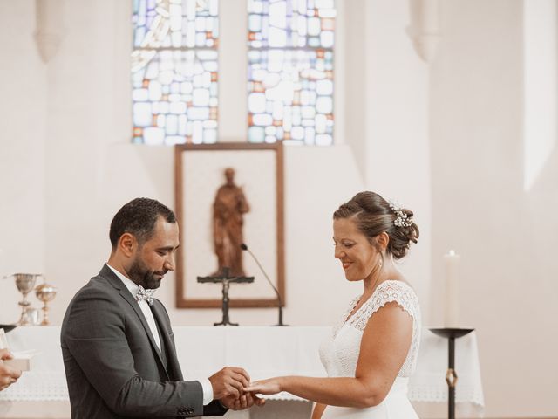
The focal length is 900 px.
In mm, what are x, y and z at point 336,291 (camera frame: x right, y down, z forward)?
(611, 859, 9477)

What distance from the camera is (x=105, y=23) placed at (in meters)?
9.86

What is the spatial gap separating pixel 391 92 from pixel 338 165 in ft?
3.19

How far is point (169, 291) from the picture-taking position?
952 centimetres

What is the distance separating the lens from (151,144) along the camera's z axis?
9.92 m

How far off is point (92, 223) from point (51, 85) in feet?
5.05

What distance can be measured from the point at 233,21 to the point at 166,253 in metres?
7.19

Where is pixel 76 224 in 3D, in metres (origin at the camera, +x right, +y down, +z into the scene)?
(-2.15, 0.16, 9.53)

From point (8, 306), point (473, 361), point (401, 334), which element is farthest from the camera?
point (8, 306)

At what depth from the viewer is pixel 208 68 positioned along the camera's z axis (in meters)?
10.1

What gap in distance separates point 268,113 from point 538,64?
2.95 metres

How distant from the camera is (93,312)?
3010mm

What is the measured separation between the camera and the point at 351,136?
9828mm

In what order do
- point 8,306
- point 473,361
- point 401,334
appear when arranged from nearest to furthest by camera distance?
point 401,334 → point 473,361 → point 8,306

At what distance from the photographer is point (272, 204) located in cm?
959

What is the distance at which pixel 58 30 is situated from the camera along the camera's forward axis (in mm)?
9539

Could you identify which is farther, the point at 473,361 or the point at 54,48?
the point at 54,48

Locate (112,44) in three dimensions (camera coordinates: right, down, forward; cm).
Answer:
(-184, -182, 994)

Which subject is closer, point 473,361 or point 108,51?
point 473,361

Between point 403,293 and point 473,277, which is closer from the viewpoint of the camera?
point 403,293

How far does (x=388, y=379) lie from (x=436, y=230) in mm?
6348

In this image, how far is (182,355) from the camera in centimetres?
525

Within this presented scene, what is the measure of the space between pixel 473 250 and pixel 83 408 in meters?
6.91
